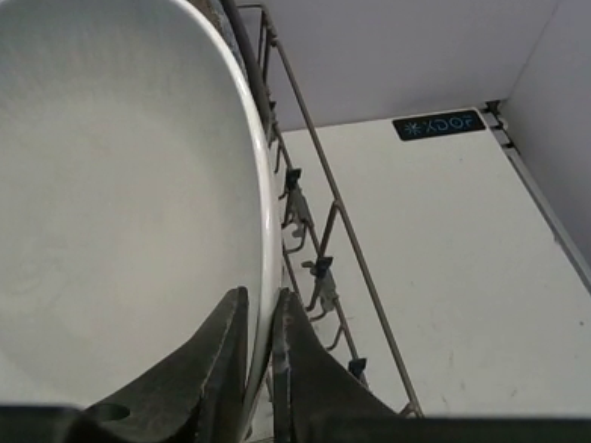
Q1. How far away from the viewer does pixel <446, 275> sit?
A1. Estimated at 22.8 inches.

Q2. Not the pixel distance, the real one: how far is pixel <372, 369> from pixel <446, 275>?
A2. About 5.1 inches apart.

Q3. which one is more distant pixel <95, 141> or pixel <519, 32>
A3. Pixel <519, 32> is more distant.

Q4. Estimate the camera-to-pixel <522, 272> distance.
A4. I'd say 23.3 inches.

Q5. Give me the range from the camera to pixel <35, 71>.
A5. 8.1 inches.

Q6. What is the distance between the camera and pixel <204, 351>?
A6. I'd say 4.0 inches.

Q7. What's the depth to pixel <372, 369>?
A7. That's 20.1 inches.

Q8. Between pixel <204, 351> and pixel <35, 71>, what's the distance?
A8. ~5.9 inches

